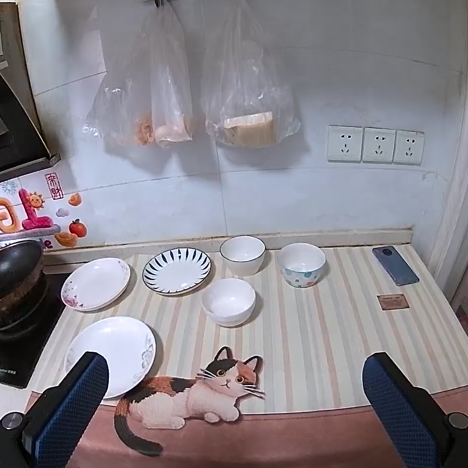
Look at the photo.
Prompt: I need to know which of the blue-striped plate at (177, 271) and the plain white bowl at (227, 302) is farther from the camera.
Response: the blue-striped plate

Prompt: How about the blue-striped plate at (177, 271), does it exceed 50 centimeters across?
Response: no

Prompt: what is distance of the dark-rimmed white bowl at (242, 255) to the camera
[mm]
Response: around 788 millimeters

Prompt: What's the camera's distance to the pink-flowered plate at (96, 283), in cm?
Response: around 80.3 centimeters

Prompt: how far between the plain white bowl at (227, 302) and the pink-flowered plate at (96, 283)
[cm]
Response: around 38.9 centimeters

